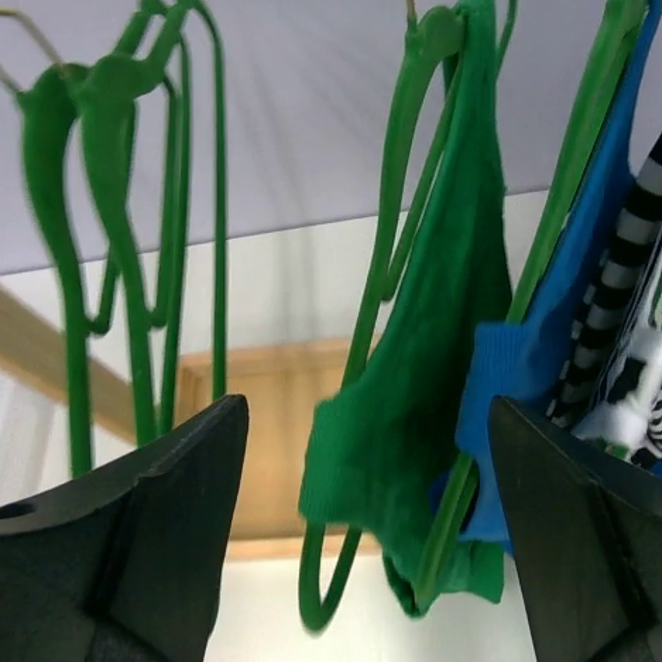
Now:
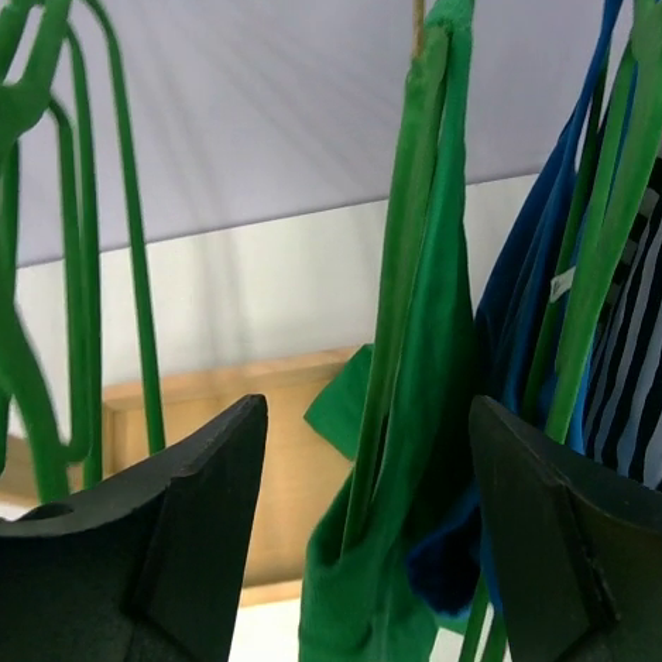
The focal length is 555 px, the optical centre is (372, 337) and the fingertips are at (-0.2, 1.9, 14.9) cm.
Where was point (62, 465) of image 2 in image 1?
[147, 329]
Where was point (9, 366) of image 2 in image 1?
[118, 245]
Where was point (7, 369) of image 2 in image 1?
[118, 247]
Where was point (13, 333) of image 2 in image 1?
[123, 223]
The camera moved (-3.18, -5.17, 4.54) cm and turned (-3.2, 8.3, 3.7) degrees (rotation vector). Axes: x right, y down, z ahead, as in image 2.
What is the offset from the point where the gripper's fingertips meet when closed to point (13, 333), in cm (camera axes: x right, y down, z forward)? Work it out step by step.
In image 1: (123, 223)
Lens distortion: small
Corrected for the turn = (123, 223) rotated by (3.2, -8.3, -3.7) degrees = (6, 200)
Disparity in y = 200 − 333 = -133 px
Pixels from centre = 200 − 337 = -137 px
Depth = (focal length × move down − pixels from centre × move ahead) ÷ disparity = (555 × (-5.17) − (-137) × 4.54) ÷ (-133) = (-2869.35 − (-621.98)) ÷ (-133) = -2247.37 ÷ (-133) = 16.9 cm
Right of the camera ≈ -11.1 cm
Down from the camera ≈ -0.1 cm
From the fingertips = (right, down, depth) − fingertips = (-11.1, -0.1, 16.9) − (-0.2, 1.9, 14.9) = (-10.9, -2.0, 2.0) cm
Would the fingertips close on that exact spot? no
